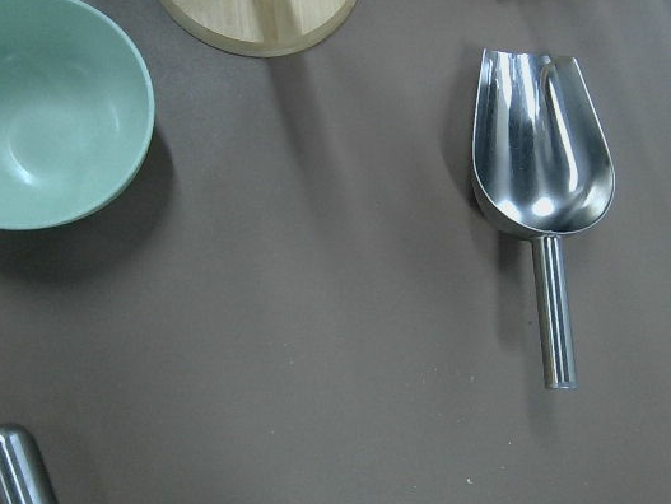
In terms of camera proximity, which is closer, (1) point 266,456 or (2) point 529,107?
(1) point 266,456

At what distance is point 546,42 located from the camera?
43.0cm

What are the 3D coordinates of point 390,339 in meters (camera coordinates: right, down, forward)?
(0.036, 0.058, 0.388)

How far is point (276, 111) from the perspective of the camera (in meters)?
0.397

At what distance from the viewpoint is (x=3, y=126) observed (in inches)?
14.23

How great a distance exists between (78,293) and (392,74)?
0.826 feet

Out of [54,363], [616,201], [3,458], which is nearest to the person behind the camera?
[3,458]

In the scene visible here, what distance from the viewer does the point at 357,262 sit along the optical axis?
15.40 inches

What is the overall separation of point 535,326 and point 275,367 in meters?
0.179

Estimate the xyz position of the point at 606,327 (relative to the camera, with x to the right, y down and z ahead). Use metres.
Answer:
(0.191, 0.054, 0.409)

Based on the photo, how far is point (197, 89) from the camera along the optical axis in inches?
15.42

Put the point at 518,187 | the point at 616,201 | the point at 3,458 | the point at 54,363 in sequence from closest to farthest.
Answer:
the point at 3,458 < the point at 54,363 < the point at 518,187 < the point at 616,201

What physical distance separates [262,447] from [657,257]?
308 mm

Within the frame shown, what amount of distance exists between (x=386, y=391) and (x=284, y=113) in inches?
7.74

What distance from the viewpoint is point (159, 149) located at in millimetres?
384

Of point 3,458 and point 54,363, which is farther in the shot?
point 54,363

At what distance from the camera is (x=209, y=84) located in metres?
0.393

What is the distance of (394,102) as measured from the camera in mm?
409

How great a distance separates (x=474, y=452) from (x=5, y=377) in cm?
29.4

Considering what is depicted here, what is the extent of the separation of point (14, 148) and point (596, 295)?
1.291 feet

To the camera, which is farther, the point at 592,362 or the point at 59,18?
the point at 592,362

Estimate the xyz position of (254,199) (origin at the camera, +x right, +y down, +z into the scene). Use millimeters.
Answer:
(-53, -35, 388)

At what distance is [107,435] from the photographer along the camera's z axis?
358 millimetres
